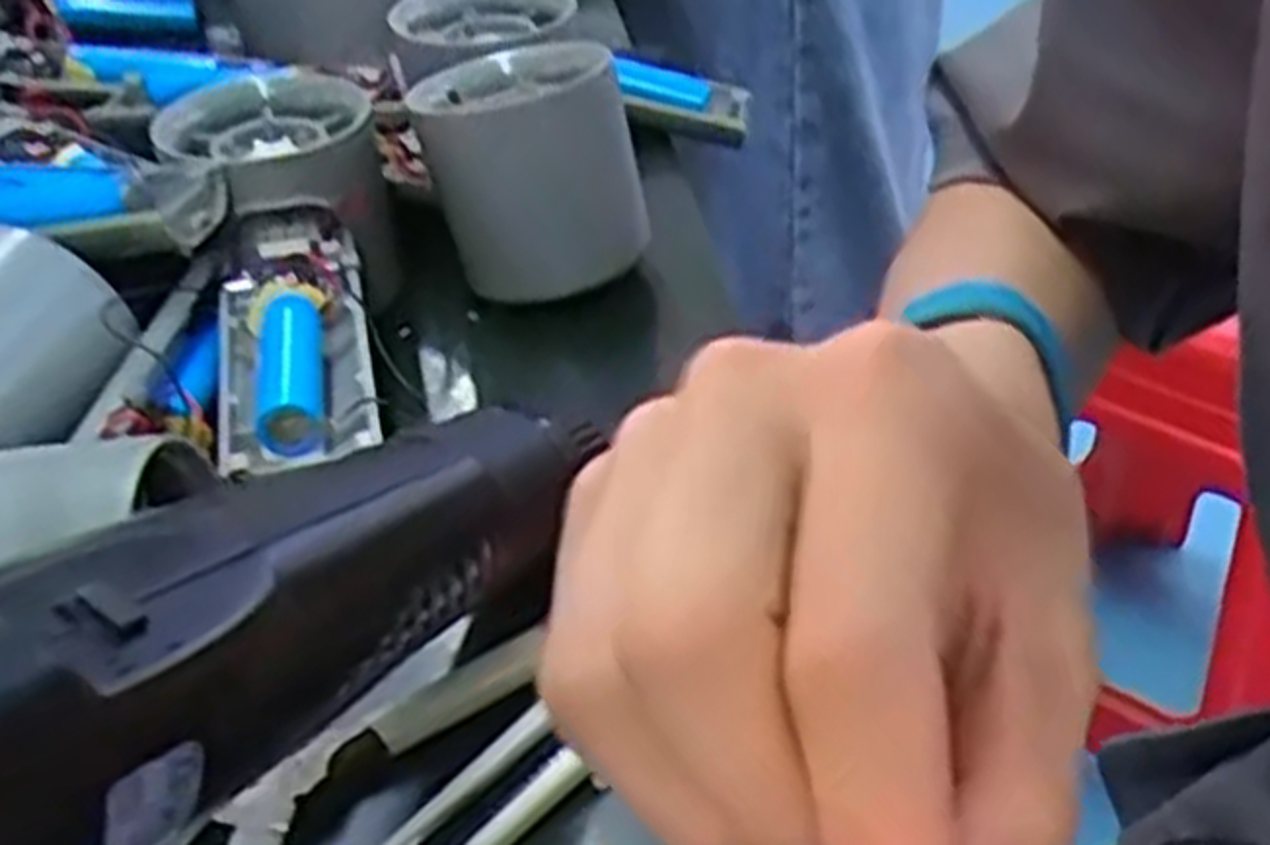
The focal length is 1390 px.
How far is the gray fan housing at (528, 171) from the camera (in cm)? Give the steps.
Edges: (499, 51), (562, 300)
Physical span ≈ 7.4 cm
Span in the image = sqrt((562 - 499)^2 + (300 - 51)^2) = 257 px
Distance from the camera = focal length * physical span / span in the image = 1390 * 7.4 / 257 = 40.0 cm
